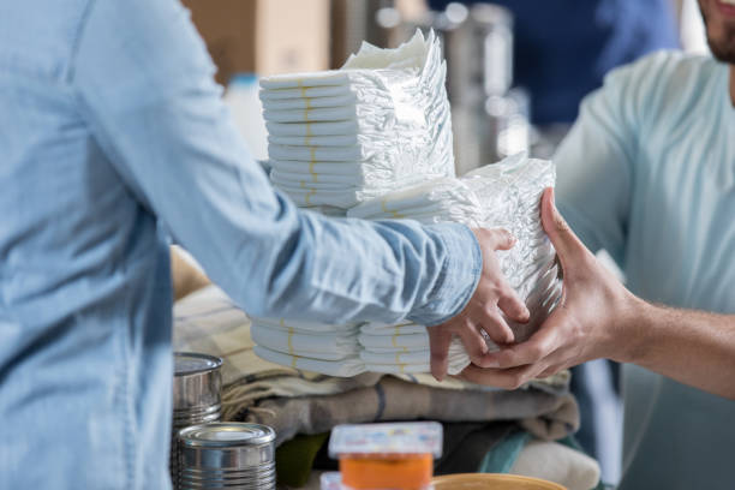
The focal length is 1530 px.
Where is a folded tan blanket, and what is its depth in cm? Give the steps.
Location: (278, 383)
Endpoints: (177, 344), (559, 419)
Size in the image = √((559 − 177)² + (419 − 344)²) = 389 px
Real size ≈ 43.0 cm
Depth = focal length × real size ÷ size in the image = 1530 × 43.0 ÷ 389 = 169.1 cm
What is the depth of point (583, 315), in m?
1.639
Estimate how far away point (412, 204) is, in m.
1.446
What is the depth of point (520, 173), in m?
1.596
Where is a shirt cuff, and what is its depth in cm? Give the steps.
Location: (452, 274)
Endpoints: (437, 323), (466, 226)
Size in the image = √((466 − 437)² + (323 − 226)²) = 101 px
Real size ≈ 9.1 cm
Depth = focal length × real size ÷ size in the image = 1530 × 9.1 ÷ 101 = 137.9 cm
